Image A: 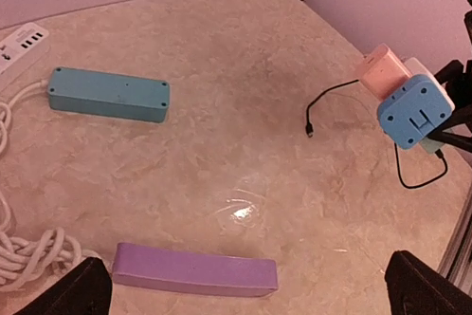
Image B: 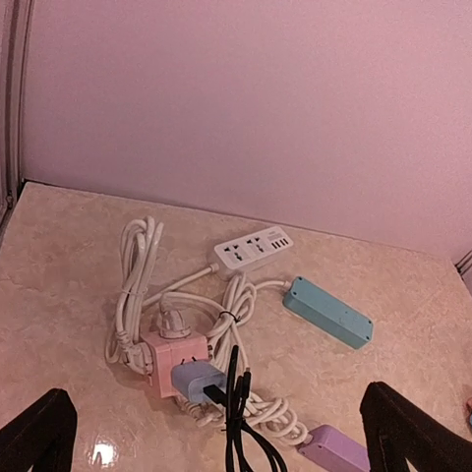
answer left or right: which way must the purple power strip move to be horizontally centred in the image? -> Left
